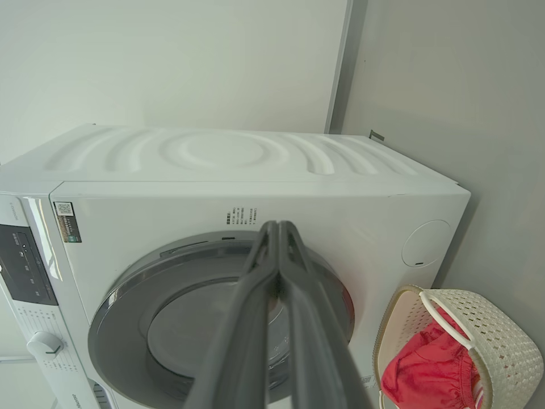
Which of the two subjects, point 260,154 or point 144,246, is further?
point 260,154

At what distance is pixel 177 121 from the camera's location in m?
0.94

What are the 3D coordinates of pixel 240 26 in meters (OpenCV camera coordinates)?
(-0.097, -0.527, 0.854)

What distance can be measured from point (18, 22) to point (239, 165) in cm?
81.8

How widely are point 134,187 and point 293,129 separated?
70.1 cm

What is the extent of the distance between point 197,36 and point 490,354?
3.294 ft

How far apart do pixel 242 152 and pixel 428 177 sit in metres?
0.38

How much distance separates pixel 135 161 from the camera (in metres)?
0.51

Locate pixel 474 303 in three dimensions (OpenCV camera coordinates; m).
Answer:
(0.349, 0.171, 0.466)

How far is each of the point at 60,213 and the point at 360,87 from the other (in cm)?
92.7

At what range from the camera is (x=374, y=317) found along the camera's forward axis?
54.8 centimetres

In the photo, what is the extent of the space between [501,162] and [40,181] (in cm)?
76.7

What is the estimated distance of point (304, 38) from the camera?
2.918 feet

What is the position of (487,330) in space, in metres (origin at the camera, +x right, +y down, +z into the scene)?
(0.329, 0.192, 0.405)

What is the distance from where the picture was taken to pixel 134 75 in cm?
86.8

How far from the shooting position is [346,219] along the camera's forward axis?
44.8 centimetres

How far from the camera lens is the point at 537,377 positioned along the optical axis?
0.35 meters

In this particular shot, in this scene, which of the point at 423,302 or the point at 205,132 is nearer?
the point at 423,302

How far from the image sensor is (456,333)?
1.277ft

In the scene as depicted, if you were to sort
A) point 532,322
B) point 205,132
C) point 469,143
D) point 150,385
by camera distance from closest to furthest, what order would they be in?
point 532,322 < point 150,385 < point 469,143 < point 205,132

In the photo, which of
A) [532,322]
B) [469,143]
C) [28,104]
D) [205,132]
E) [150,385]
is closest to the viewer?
[532,322]

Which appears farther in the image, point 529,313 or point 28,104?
point 28,104

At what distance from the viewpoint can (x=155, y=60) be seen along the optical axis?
86.0 cm
